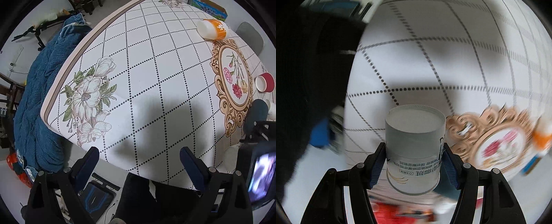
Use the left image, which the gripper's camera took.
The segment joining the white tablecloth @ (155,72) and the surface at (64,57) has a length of 63.9 cm.
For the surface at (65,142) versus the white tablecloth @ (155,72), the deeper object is the surface at (65,142).
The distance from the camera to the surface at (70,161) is 87.5 cm.
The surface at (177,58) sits 19.6 cm from the camera.
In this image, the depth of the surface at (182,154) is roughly 10.5 cm.
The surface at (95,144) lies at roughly 18.3 cm from the camera.
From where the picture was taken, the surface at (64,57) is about 46.7 cm away.
